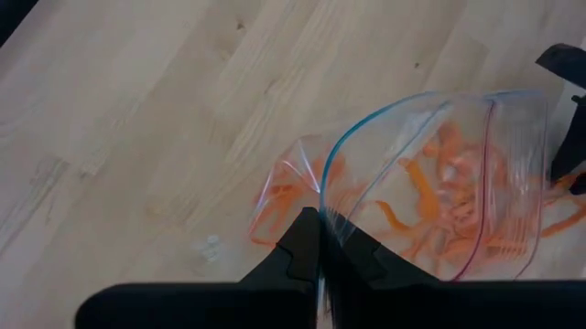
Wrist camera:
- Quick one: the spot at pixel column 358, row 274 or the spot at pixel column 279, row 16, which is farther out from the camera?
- The spot at pixel column 279, row 16.
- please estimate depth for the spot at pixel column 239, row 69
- 270 mm.
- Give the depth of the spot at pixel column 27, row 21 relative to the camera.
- 255 mm.
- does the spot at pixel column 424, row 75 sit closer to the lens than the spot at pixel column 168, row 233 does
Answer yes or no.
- No.
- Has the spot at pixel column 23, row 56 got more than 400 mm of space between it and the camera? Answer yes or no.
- No.
